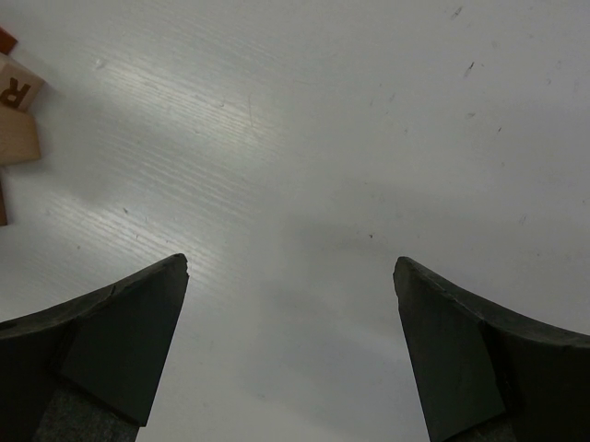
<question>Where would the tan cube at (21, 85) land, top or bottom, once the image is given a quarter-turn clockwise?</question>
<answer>top</answer>
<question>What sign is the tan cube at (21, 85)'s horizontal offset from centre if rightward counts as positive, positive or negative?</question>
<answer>negative</answer>
